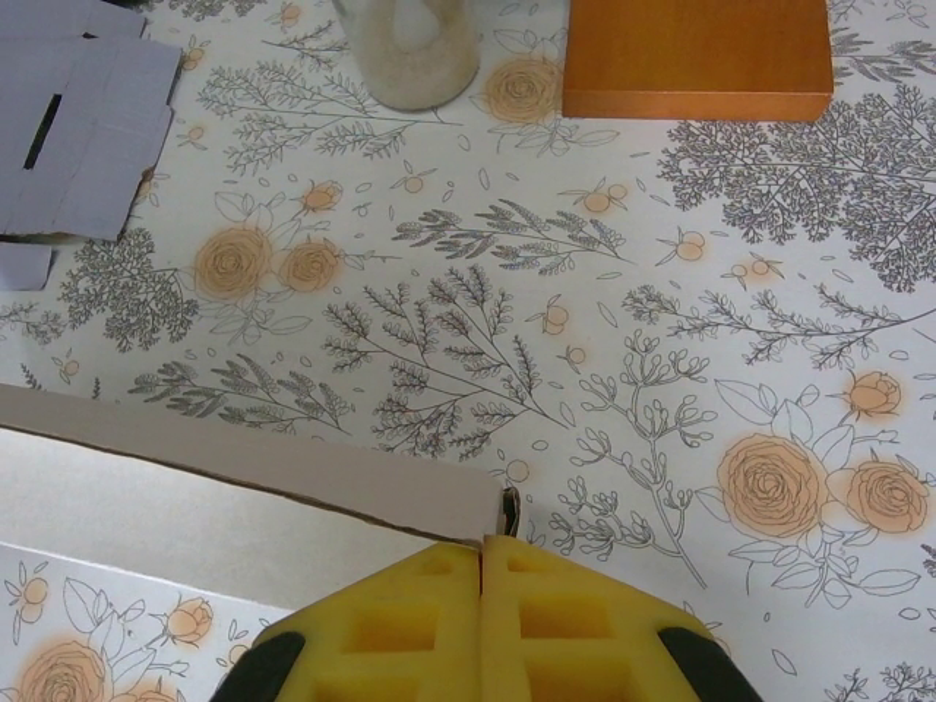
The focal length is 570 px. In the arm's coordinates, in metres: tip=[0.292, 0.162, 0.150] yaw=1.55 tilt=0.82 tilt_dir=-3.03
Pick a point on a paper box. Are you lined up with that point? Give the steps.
Paper box: at (278, 519)
Going straight down, the gripper lands at: (525, 571)
Offset right in the image ~ -0.033 m
Offset up in the image ~ 0.007 m
Image right, in the arm's axes = (cos(yaw), sin(yaw)) = (cos(1.55), sin(1.55)) = (0.021, 1.000)
Image up, in the arm's axes = (-sin(yaw), cos(yaw)) = (-1.000, 0.021)
Move = offset right * image right + offset up * image up = -0.033 * (0.021, 1.000) + 0.007 * (-1.000, 0.021) = (-0.008, -0.033) m
Target = tip + move = (0.292, 0.162) + (-0.008, -0.033) = (0.284, 0.129) m
Length of the move = sqrt((-0.008)**2 + (-0.033)**2) = 0.034 m
Lined up (within 0.02 m)? 0.034 >= 0.02, so no
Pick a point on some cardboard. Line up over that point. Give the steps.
Cardboard: at (85, 101)
Going straight down, the gripper lands at: (525, 571)
Offset right in the image ~ -0.233 m
Offset up in the image ~ 0.247 m
Image right, in the arm's axes = (cos(yaw), sin(yaw)) = (cos(1.55), sin(1.55)) = (0.021, 1.000)
Image up, in the arm's axes = (-sin(yaw), cos(yaw)) = (-1.000, 0.021)
Move = offset right * image right + offset up * image up = -0.233 * (0.021, 1.000) + 0.247 * (-1.000, 0.021) = (-0.252, -0.228) m
Target = tip + move = (0.292, 0.162) + (-0.252, -0.228) = (0.040, -0.066) m
Length of the move = sqrt((-0.252)**2 + (-0.228)**2) = 0.340 m
Lined up before the move (within 0.02 m)? 0.340 >= 0.02, so no
